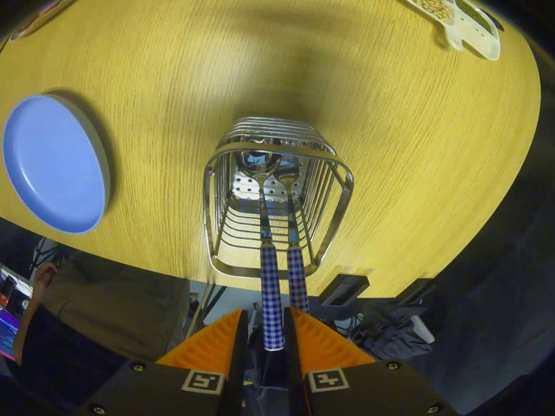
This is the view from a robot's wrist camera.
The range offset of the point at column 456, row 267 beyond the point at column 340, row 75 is 16.1 centimeters.
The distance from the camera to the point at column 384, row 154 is 21.4 centimeters.
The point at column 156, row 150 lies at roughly 20.4 centimeters from the camera.
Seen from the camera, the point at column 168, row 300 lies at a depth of 38.0 centimeters.
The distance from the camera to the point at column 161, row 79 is 16.1 centimeters.
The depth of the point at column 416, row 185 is 23.6 centimeters.
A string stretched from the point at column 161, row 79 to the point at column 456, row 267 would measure 53.1 centimeters.
